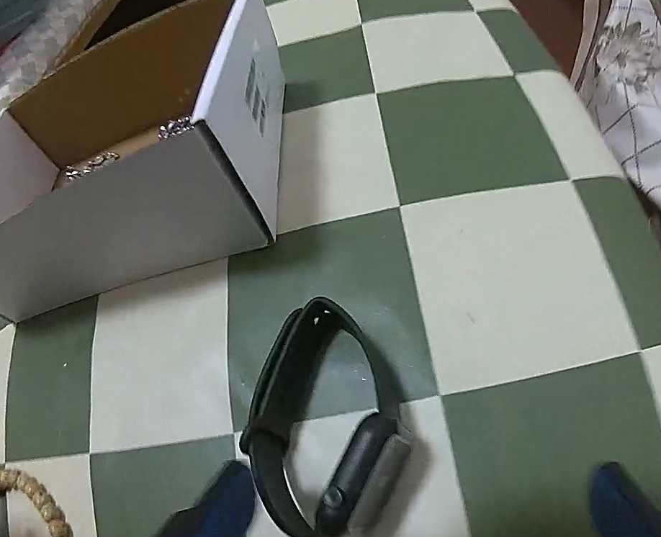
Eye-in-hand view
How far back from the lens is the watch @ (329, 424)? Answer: 5.7 inches.
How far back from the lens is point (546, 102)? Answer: 7.8 inches.
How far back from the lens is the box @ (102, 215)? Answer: 6.2 inches.
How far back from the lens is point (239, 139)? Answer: 6.1 inches.
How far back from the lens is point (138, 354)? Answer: 7.1 inches.
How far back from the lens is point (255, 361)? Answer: 6.5 inches.
